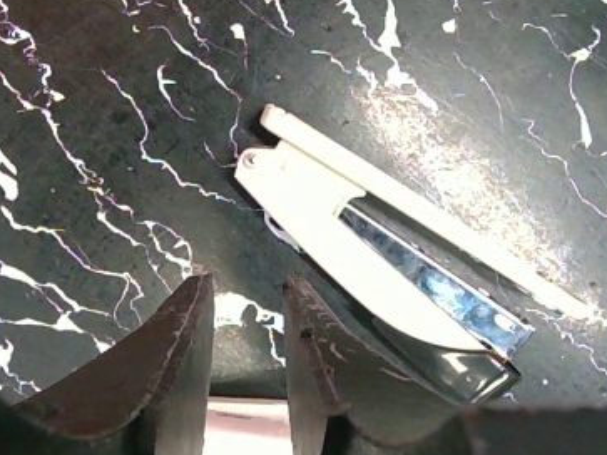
### How far is the surface at (66,281) away from the surface at (455,290)?
16.8 cm

### Let me know the depth of the surface at (241,368).
29.3 cm

### Where along the depth axis is the surface at (66,281), counting from the camera?
28.5 cm

### What's the depth to the surface at (345,263)?
26.4 cm

### How much farther into the scene does the surface at (576,230) lie than the surface at (223,445)?
3.9 cm

### Between the surface at (241,368) and the surface at (345,263), what's the distance?
7.2 cm

